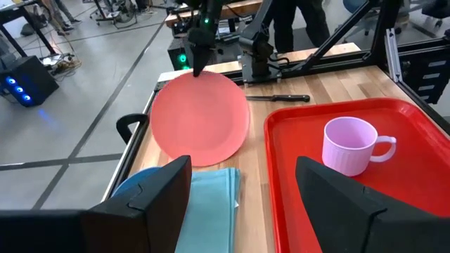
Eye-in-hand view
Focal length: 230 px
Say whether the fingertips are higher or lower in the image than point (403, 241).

higher

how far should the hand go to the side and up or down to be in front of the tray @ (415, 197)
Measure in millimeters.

right: 323; down: 195

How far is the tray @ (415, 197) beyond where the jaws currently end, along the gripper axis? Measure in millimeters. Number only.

238

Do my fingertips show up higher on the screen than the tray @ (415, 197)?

yes

